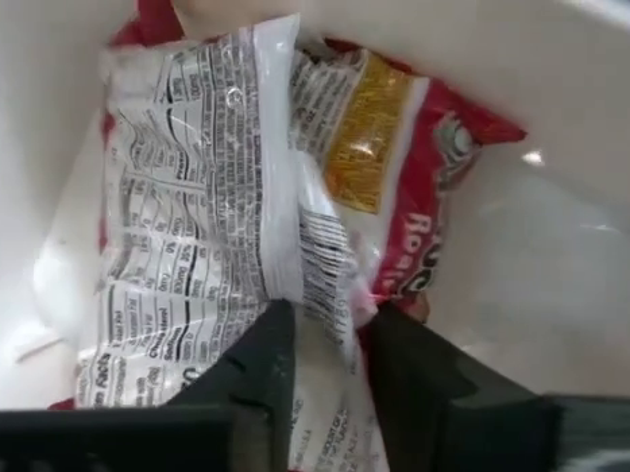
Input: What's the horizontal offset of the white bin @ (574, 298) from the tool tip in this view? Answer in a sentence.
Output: The lateral shift required before the jaws line up with the white bin is 7.7 cm right.
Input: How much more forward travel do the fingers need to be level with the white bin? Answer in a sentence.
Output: The approach depth from the fingertips to the white bin is about 2.4 cm.
